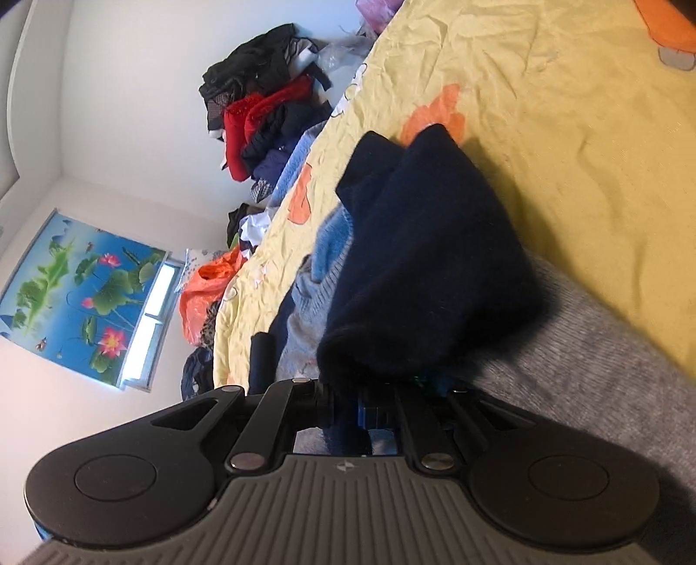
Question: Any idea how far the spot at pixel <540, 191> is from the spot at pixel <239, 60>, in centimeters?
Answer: They're about 193.6 centimeters apart.

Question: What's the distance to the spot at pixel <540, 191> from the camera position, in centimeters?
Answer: 10.6 centimeters or so.

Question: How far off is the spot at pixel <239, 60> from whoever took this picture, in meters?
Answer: Somewhere near 1.418 meters.

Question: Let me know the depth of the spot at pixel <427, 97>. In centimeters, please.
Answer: Maybe 21.6 centimeters.

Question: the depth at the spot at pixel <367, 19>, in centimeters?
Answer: About 131.7 centimeters from the camera.

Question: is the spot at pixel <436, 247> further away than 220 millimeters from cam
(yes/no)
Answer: No

